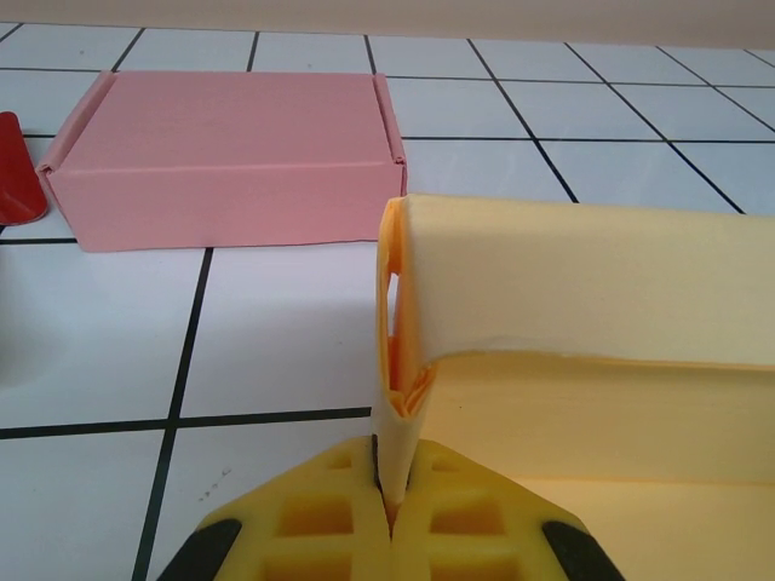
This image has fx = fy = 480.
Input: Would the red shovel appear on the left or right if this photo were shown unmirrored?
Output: left
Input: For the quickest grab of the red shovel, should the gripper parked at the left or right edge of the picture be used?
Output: left
